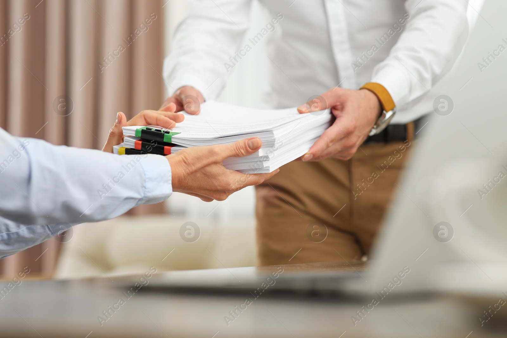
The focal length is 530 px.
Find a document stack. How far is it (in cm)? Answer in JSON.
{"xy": [232, 130], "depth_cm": 84.4}
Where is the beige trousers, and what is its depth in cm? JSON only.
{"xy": [327, 206], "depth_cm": 119.7}
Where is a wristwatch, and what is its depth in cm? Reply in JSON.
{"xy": [385, 106], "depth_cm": 103.4}
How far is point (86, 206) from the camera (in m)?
0.667
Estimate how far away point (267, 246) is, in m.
1.236
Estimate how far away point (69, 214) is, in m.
0.669
